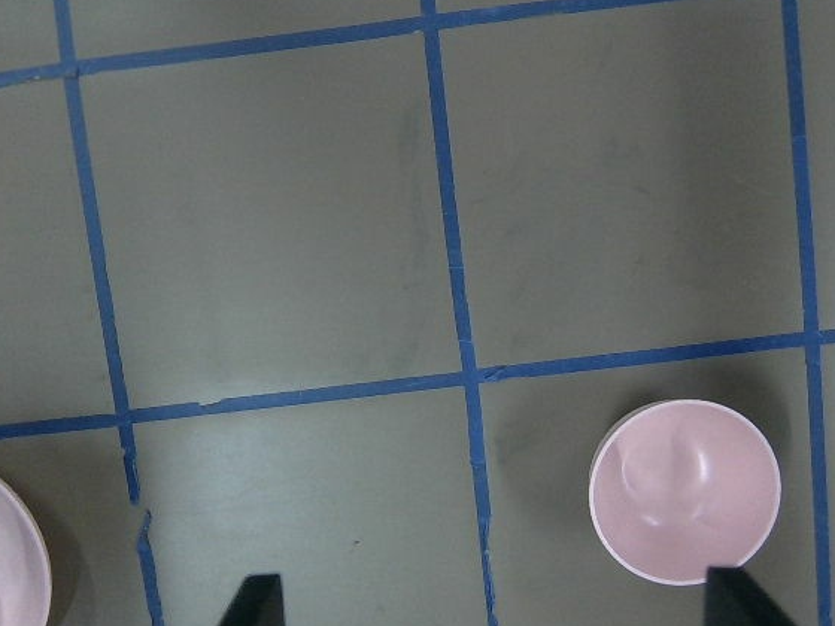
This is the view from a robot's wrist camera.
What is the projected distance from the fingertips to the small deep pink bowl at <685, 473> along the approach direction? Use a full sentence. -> Along the gripper's pointing direction, the small deep pink bowl at <685, 473> lies ahead of the fingertips by 31.3 cm.
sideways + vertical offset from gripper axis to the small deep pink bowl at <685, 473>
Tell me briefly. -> Move 15.5 cm right and 6.8 cm down.
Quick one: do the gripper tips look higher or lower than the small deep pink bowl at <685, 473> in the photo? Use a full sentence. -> In the photo, the gripper tips appear lower than the small deep pink bowl at <685, 473>.
